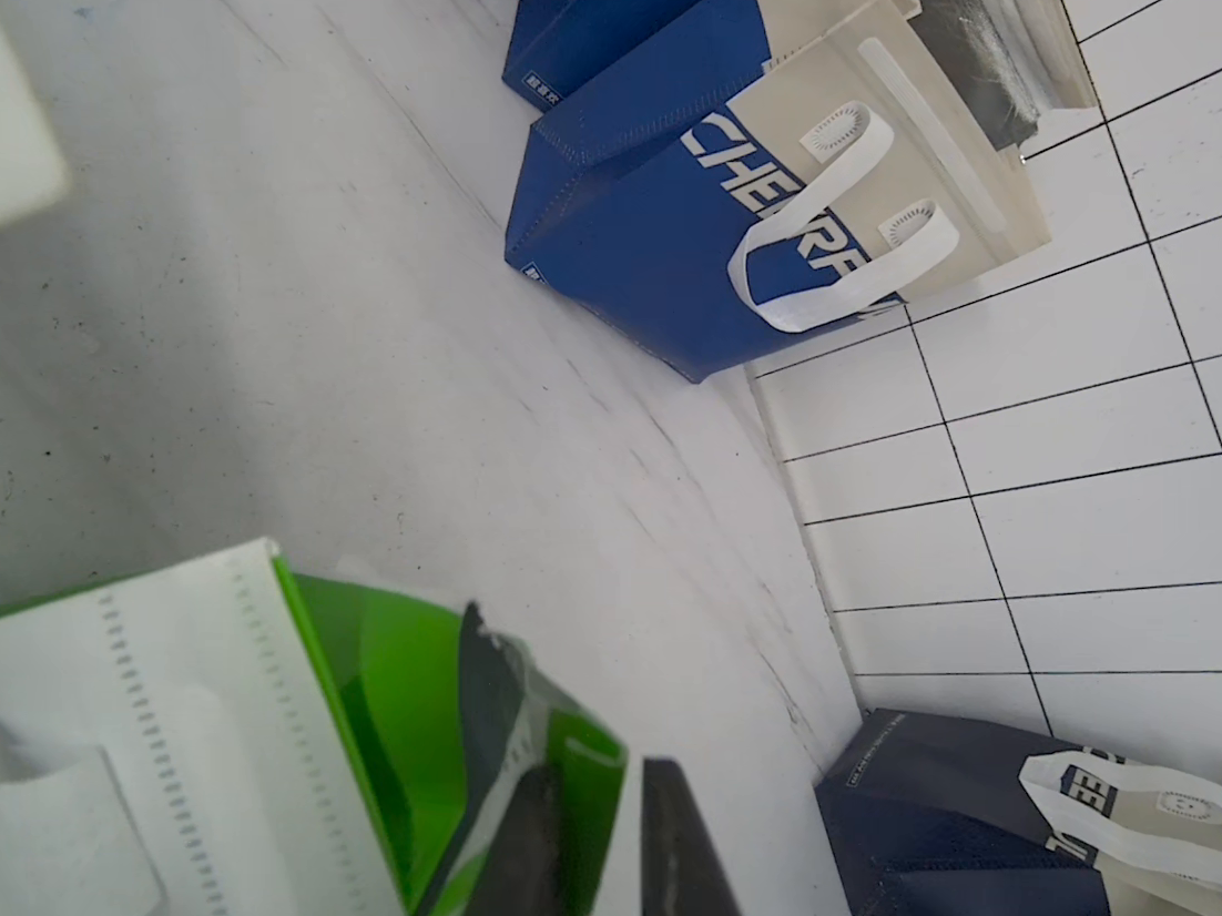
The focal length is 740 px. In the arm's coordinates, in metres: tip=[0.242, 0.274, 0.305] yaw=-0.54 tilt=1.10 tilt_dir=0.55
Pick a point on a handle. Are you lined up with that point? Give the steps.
Handle: pixel (834, 302)
Going straight down, the gripper lands at: (98, 773)
Error right in the picture ≈ 0.291 m
Error up in the picture ≈ 0.243 m
Picture right, in the arm's axes = (cos(yaw), sin(yaw)) = (cos(-0.54), sin(-0.54)) = (0.858, -0.514)
Picture up, in the arm's axes = (-sin(yaw), cos(yaw)) = (0.514, 0.858)
Move = error right × picture right + error up × picture up = 0.291 × (0.858, -0.514) + 0.243 × (0.514, 0.858) = (0.375, 0.059) m
Target = tip + move = (0.242, 0.274) + (0.375, 0.059) = (0.617, 0.333) m
Length of the move = √(0.375² + 0.059²) = 0.380 m
Lined up (within 0.02 m)? 0.380 ≥ 0.02, so no
